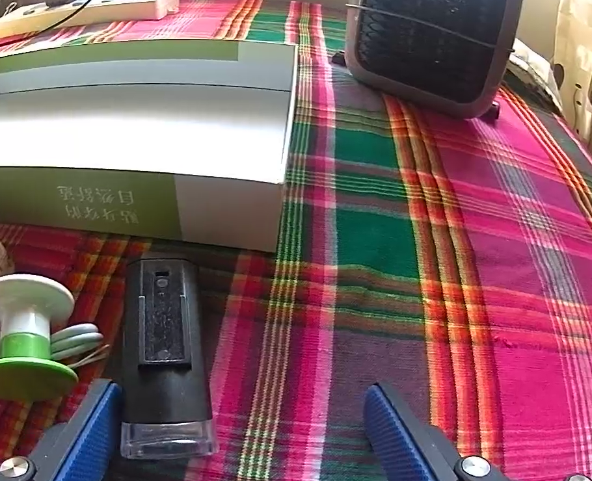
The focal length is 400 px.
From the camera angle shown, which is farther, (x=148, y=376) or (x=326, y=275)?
(x=326, y=275)

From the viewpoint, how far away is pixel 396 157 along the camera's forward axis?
223 mm

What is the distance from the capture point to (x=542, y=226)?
0.20 m

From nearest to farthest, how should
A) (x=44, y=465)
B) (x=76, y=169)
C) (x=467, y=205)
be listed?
(x=44, y=465), (x=76, y=169), (x=467, y=205)

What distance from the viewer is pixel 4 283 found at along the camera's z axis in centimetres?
9.6

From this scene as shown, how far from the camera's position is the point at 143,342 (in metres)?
0.10

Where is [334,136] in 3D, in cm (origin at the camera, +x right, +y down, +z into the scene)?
(2.3, -6.1, 22.8)

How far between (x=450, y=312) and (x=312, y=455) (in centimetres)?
8.0

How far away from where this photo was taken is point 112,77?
244 mm

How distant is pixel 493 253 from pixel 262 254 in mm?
111

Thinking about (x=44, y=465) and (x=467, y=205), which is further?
(x=467, y=205)

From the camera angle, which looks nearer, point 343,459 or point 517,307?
point 343,459

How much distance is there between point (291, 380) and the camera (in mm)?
124

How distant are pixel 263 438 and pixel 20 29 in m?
0.55

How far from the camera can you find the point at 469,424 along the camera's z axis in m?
0.12

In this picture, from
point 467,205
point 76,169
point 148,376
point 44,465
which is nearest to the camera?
point 44,465

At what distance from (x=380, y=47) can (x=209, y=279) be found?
8.02 inches

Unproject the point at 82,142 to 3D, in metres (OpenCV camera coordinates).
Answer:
(-0.119, -0.059, 0.200)

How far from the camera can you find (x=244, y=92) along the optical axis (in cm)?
24.8

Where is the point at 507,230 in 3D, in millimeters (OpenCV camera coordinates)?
(113, -8, 193)

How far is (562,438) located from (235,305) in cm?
14.0

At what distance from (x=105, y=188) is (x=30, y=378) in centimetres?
7.4

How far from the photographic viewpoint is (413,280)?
0.526 ft
